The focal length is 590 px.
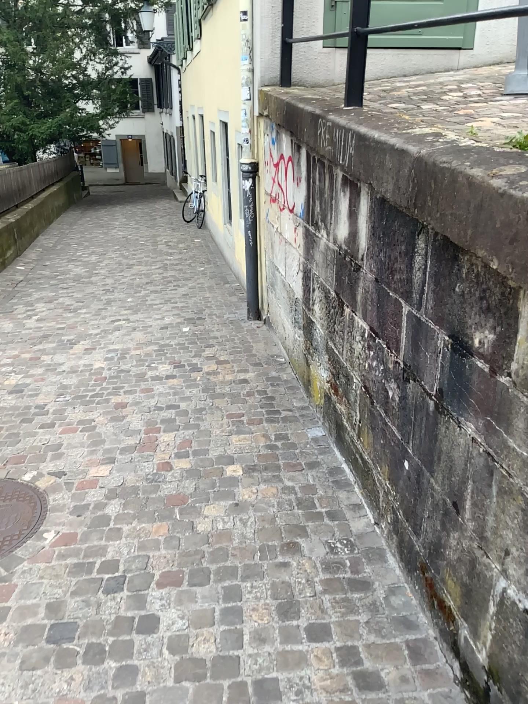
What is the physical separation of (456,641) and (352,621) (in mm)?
362

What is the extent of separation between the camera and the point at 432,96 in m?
3.28

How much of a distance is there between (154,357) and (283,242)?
4.26ft

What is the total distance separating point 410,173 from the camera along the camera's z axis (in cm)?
163

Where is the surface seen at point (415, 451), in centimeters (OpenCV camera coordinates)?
(50, 35, 192)

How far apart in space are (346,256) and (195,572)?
1419 millimetres

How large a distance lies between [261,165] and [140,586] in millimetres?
3254

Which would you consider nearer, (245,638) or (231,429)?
(245,638)

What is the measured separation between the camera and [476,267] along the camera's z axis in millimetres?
1456

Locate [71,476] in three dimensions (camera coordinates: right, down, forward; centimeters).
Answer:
(-95, 65, 289)

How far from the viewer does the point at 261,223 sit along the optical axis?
4652 mm

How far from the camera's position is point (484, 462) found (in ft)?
4.84

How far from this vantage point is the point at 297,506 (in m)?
2.57

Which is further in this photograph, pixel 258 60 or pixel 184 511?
pixel 258 60

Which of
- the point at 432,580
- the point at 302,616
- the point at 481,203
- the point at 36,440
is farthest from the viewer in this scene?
the point at 36,440

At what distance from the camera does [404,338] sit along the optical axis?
195 cm

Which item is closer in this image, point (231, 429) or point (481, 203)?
point (481, 203)

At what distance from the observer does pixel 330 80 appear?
4367mm

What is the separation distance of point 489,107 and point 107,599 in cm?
261

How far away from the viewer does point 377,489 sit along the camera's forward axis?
234 cm

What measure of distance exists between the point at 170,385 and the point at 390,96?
7.34ft

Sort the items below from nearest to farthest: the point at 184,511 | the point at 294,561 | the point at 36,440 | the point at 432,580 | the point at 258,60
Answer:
the point at 432,580, the point at 294,561, the point at 184,511, the point at 36,440, the point at 258,60

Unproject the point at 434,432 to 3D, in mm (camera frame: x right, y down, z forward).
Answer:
(518, 264, 1767)
